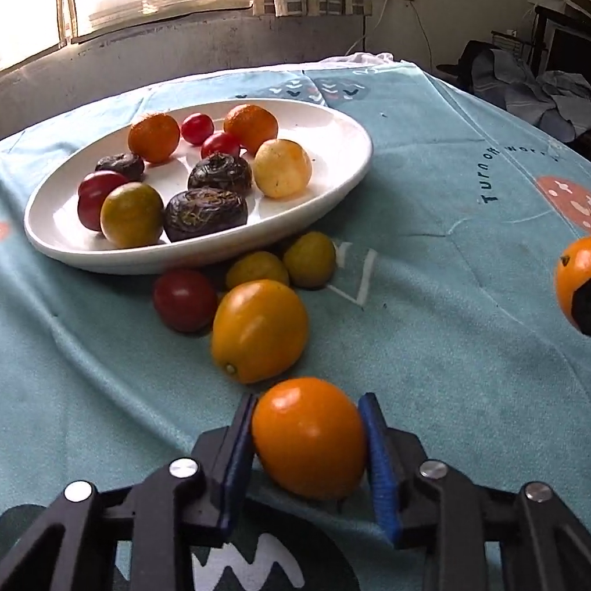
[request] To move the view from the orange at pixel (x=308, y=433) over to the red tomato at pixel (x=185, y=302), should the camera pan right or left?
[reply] left
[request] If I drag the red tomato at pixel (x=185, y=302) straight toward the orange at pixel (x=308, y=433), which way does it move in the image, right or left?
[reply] right
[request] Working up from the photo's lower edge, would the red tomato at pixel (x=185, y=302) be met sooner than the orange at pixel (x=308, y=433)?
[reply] no
